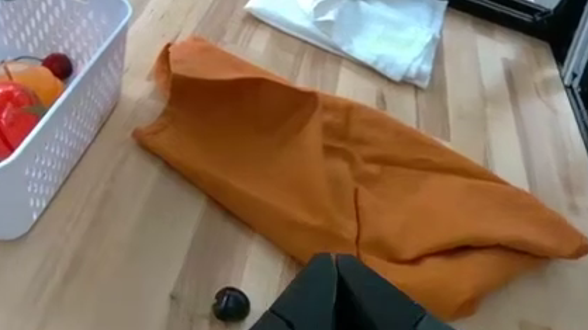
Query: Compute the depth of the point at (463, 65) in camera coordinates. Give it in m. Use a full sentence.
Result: Seen from the camera, the point at (463, 65) lies at a depth of 0.631 m.
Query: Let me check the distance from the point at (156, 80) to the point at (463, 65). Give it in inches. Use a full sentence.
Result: The 3D distance between the point at (156, 80) and the point at (463, 65) comes to 16.3 in.
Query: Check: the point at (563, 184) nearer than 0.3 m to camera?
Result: no
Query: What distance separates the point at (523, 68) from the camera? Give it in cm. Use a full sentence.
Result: From the lens, the point at (523, 68) is about 67.5 cm away.
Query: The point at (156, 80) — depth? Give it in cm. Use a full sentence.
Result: Measured from the camera, the point at (156, 80) is 44.4 cm away.
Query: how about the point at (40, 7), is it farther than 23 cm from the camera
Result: yes
